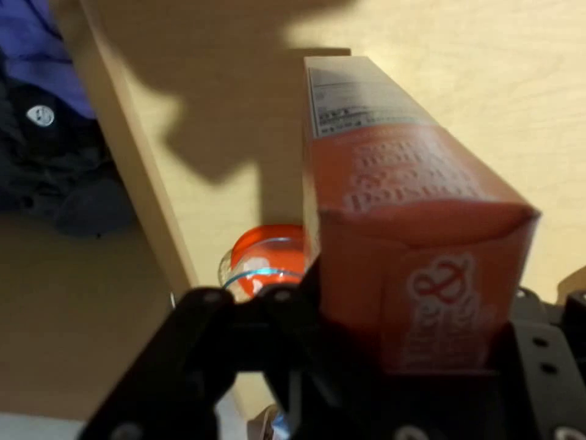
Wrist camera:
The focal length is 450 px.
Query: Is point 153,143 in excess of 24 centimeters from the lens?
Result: yes
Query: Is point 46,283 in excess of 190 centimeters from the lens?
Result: no
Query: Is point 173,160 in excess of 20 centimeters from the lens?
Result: yes
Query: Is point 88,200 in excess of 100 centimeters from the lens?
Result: no
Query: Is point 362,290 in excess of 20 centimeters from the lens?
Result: no
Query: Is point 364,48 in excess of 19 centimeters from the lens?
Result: yes
